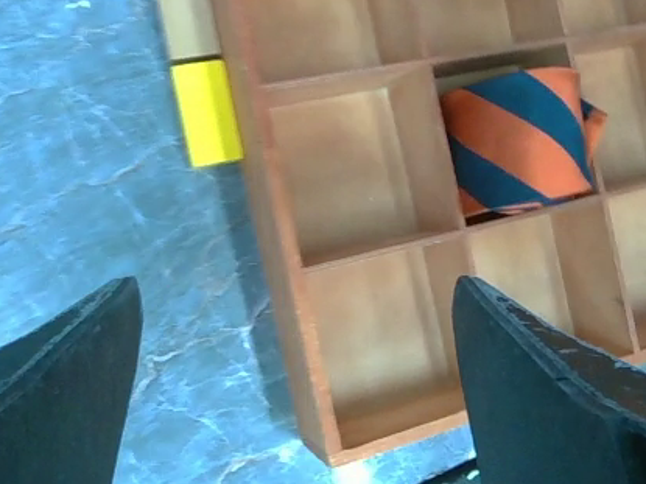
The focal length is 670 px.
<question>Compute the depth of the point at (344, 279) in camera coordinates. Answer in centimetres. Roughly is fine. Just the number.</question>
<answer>35</answer>
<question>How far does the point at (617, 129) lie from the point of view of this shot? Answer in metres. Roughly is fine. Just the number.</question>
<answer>0.41</answer>
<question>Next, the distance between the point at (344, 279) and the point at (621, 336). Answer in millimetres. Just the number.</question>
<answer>148</answer>
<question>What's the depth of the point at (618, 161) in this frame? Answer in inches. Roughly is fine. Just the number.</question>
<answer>16</answer>
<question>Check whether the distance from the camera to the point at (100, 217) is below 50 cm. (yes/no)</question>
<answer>Yes.</answer>
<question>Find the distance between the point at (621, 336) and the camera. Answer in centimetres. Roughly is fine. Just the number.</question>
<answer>36</answer>
